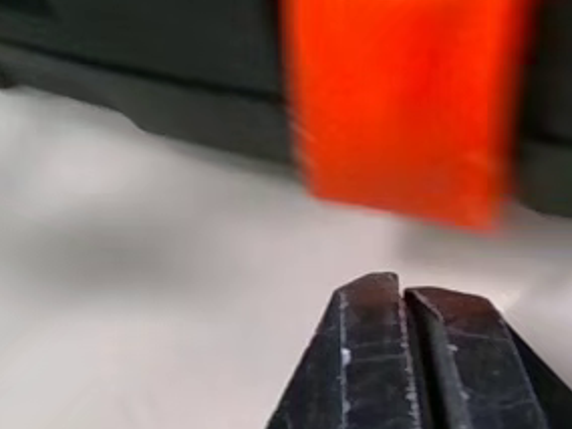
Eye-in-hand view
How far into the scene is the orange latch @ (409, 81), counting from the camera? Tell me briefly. It's 10.1 cm away.
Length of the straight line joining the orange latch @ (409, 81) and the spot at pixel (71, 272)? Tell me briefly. Approximately 8.1 cm.
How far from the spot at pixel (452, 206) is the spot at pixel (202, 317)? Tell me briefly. My estimate is 5.1 cm.
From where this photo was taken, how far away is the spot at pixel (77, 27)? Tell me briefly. That's 13.5 cm.
